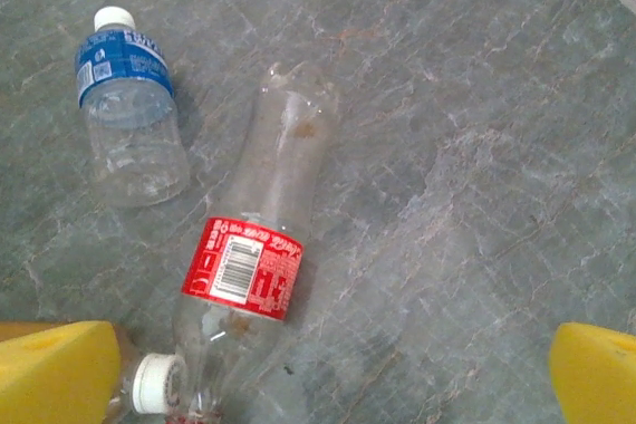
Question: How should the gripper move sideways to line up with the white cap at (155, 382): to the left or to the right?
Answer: left

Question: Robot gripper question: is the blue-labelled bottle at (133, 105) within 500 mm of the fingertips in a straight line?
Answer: yes

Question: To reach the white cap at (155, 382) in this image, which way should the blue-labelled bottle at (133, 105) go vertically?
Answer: down

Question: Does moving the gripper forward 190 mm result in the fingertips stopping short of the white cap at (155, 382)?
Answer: no

